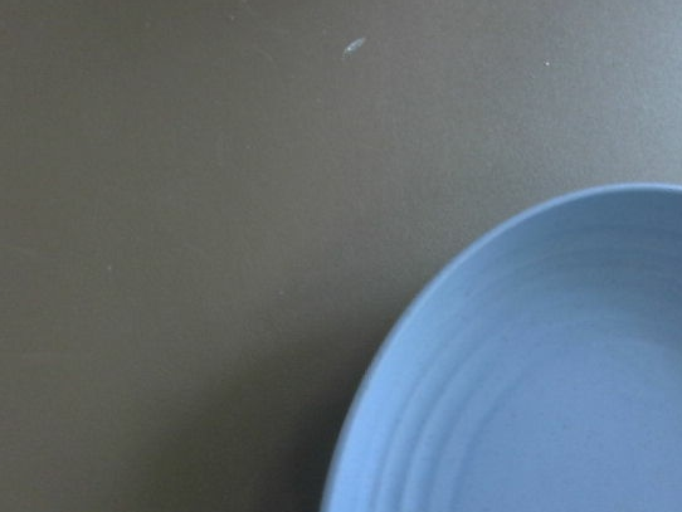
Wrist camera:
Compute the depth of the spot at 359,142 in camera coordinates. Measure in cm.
19.0 centimeters.
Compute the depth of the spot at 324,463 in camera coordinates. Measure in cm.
16.8 centimeters.
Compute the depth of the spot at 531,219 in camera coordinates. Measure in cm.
16.7 centimeters.
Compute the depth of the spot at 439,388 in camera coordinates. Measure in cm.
17.2 centimeters.
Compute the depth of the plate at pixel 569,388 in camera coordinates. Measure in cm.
18.9 centimeters.
